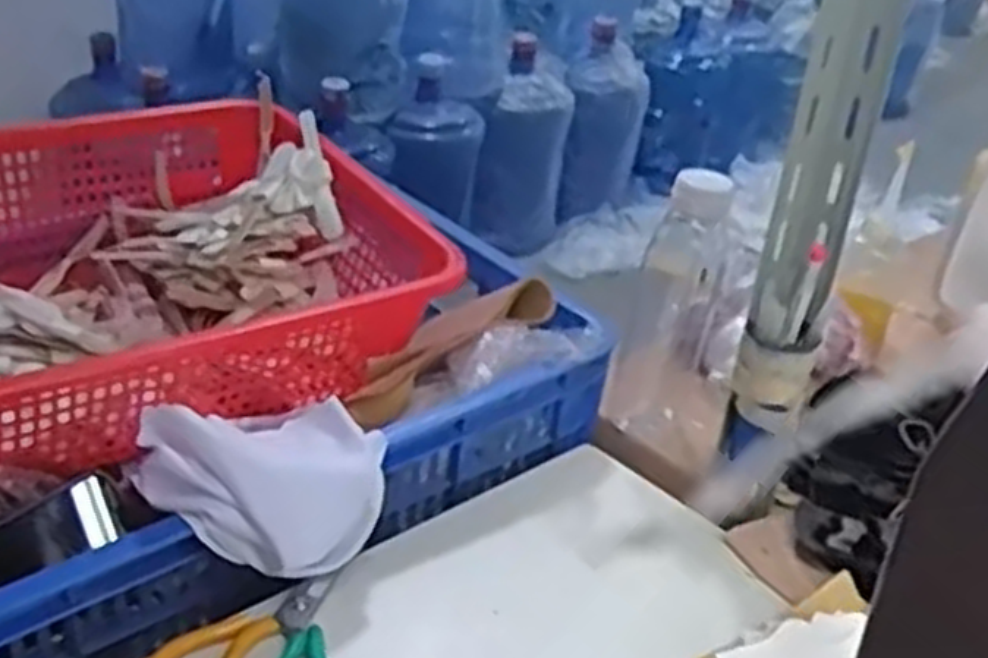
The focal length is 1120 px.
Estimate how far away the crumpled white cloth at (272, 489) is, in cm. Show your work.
Edge pixels: (127, 474), (384, 474)
Real size: about 15.9 cm
Size in the image = 384 - 127 = 257 px
Depth = focal length * real size / size in the image = 1120 * 15.9 / 257 = 69.3 cm
